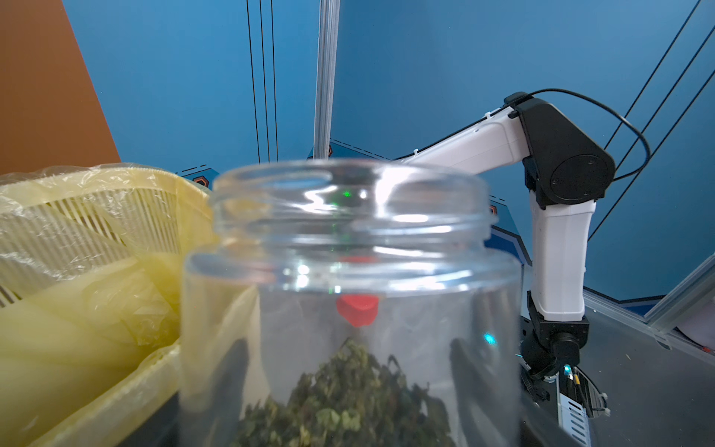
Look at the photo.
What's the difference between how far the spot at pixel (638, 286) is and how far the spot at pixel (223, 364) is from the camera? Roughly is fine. 0.53m.
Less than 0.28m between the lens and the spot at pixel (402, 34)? No.
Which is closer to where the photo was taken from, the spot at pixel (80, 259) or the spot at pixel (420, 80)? The spot at pixel (80, 259).
